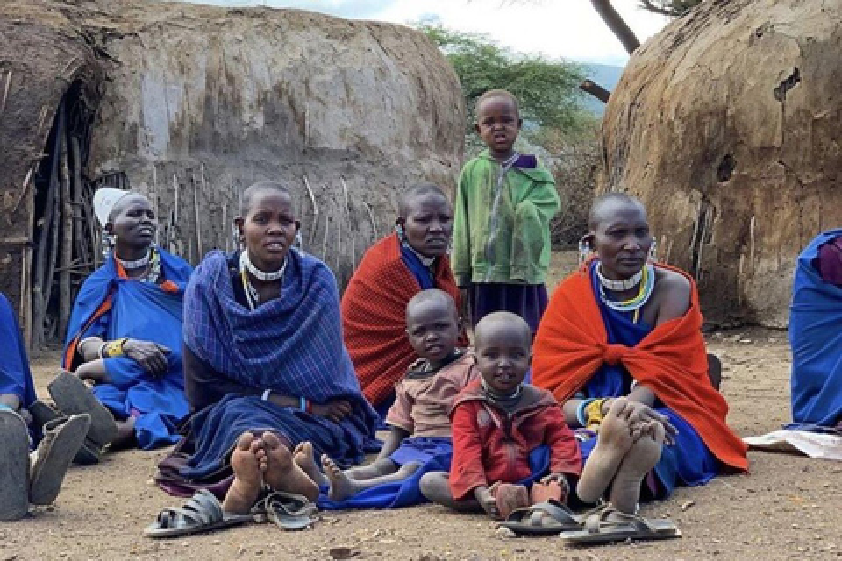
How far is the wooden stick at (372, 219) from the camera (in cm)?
1149.2
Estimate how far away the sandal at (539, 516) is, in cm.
436.3
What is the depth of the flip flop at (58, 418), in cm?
581.6
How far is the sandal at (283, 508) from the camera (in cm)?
474.2
